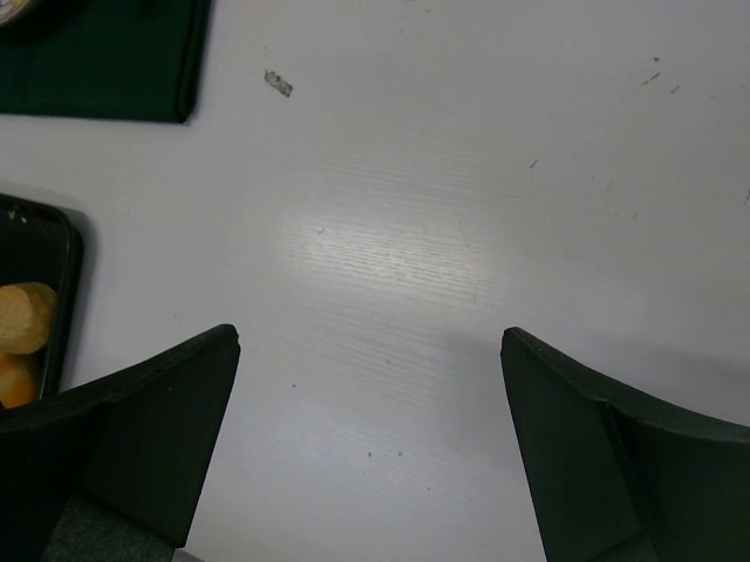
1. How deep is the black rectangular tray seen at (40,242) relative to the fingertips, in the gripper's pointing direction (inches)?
8.9
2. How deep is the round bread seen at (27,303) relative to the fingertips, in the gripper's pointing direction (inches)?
6.1
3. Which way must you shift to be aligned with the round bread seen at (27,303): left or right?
left
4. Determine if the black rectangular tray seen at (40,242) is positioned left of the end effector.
Yes
